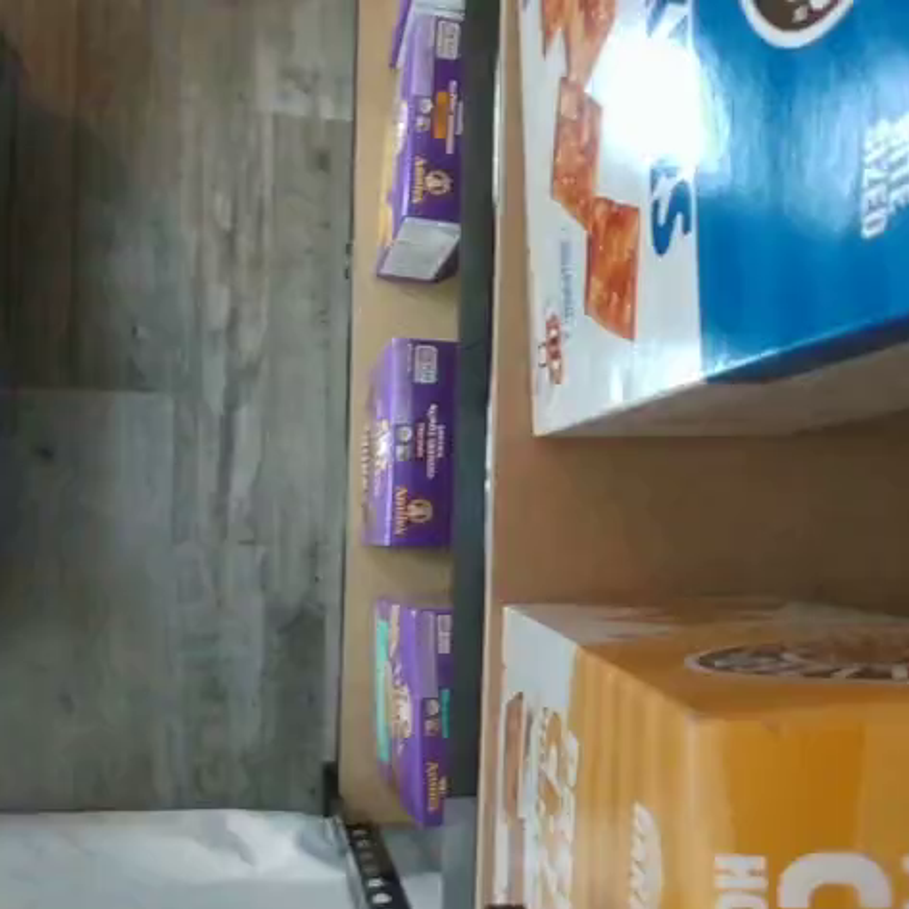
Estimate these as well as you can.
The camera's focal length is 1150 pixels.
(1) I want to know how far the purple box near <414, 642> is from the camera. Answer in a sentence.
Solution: The purple box near <414, 642> lies at roughly 29.9 in from the camera.
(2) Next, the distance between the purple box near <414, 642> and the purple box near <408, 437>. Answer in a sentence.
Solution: The vector from the purple box near <414, 642> to the purple box near <408, 437> has a length of 5.3 in.
